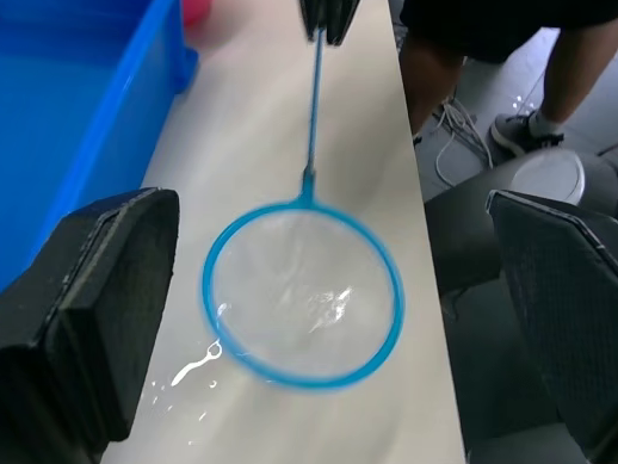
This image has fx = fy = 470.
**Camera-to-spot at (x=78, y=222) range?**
69 mm

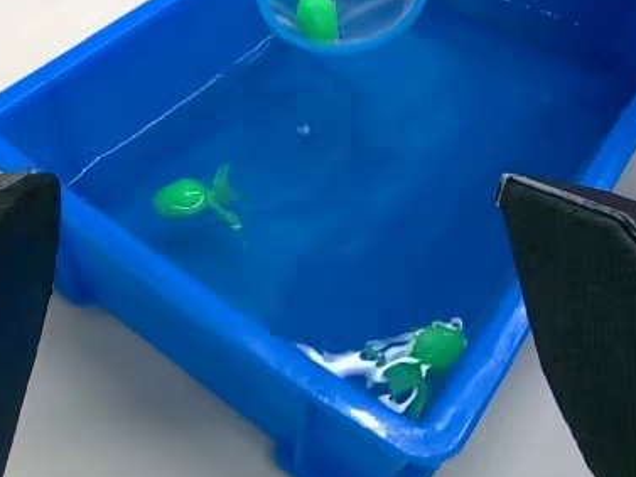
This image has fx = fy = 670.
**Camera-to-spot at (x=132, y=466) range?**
216 mm

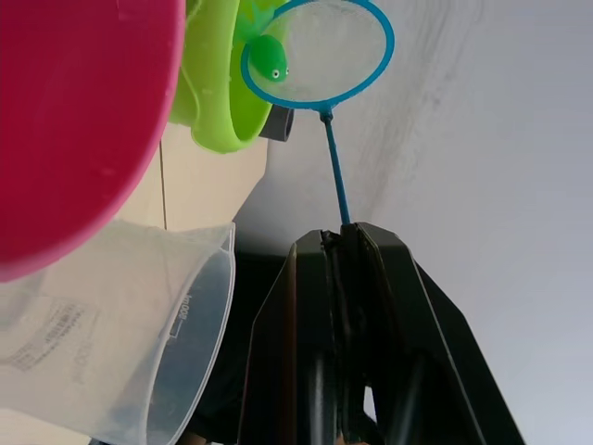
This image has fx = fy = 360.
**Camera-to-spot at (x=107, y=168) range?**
115 mm

